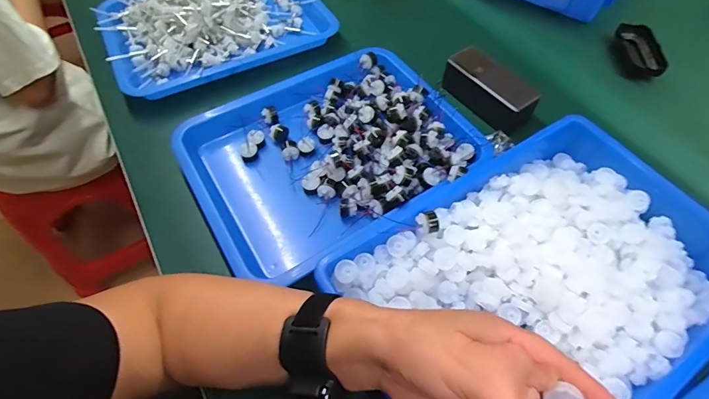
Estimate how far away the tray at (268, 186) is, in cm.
49.1
